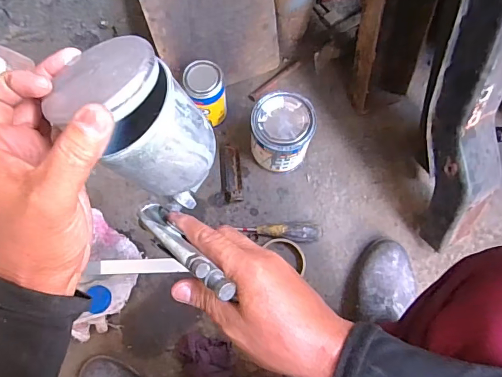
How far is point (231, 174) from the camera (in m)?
0.780
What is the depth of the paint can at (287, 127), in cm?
75.1
